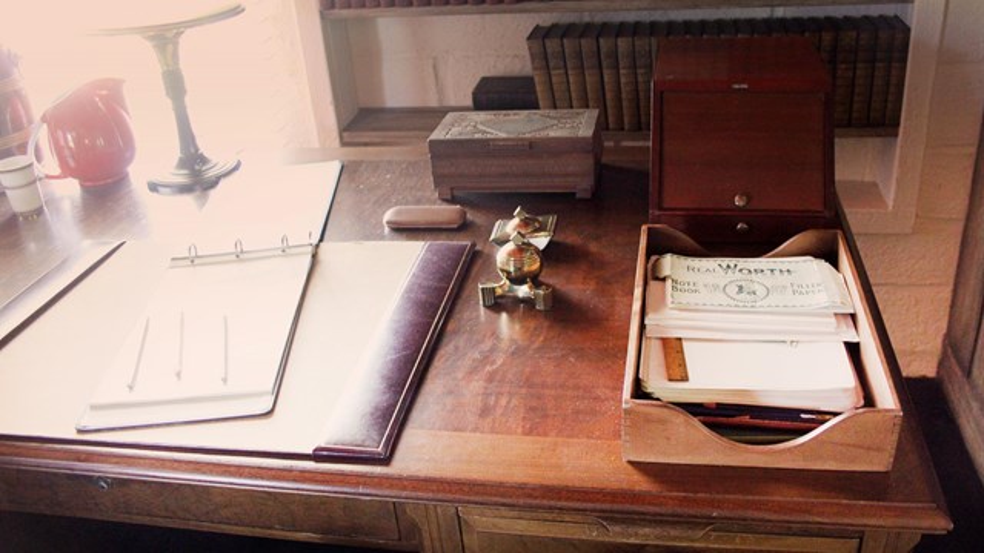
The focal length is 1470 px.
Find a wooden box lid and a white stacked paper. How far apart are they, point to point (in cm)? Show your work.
Wooden box lid: pixel (740, 65), depth ≈ 183.3 cm
White stacked paper: pixel (755, 374), depth ≈ 146.9 cm
Gap in the image plane ≈ 36.5 cm
Depth gap = 183.3 - 146.9 = 36.4 cm
Distance = √(gap in the image plane² + depth gap²) = √(36.5² + 36.4²) = 51.5 cm
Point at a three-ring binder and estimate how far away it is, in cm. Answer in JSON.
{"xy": [208, 340], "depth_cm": 165.4}
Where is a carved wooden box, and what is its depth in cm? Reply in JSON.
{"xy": [517, 152], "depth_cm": 194.6}
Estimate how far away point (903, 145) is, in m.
2.331
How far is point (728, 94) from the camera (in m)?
1.784
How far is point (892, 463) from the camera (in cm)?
138.3
